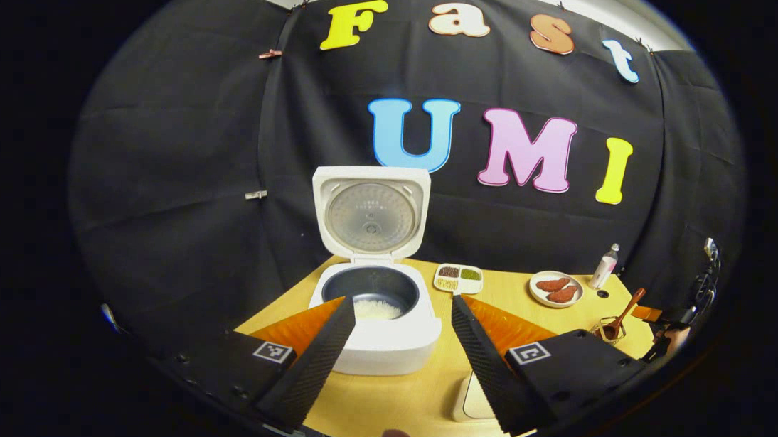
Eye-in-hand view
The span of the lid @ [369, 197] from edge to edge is 24 cm.
